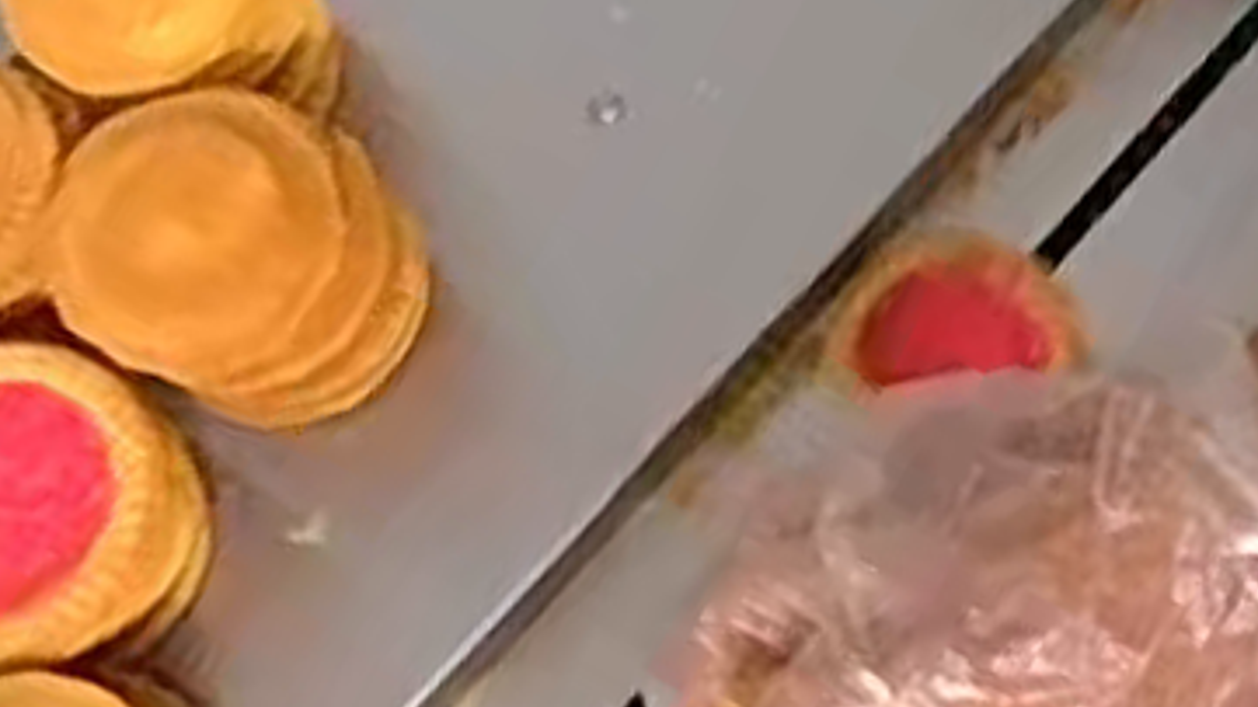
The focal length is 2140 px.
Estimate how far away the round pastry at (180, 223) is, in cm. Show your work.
Opposite edges: (41, 247), (345, 245)
Real size ≈ 7.4 cm
Apparent size = √((345 − 41)² + (247 − 245)²) = 304 px
Distance = focal length × real size ÷ apparent size = 2140 × 7.4 ÷ 304 = 52.1 cm
